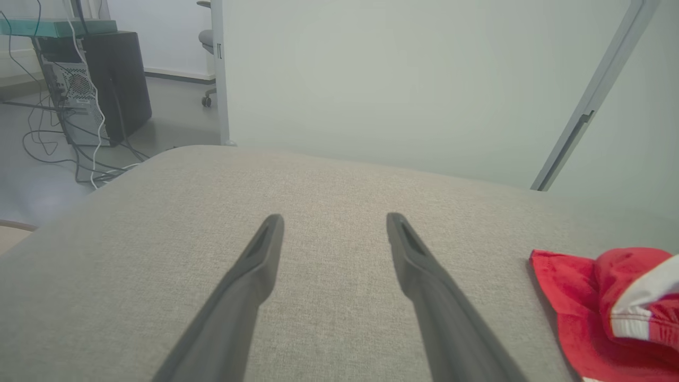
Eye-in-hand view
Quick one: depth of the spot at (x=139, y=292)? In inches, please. 8.0
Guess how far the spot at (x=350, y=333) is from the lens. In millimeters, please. 198
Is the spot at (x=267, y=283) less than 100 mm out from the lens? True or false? true
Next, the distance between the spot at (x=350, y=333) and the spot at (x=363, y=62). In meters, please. 0.665
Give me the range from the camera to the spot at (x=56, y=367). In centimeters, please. 15.6
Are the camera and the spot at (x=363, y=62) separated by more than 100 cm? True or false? false
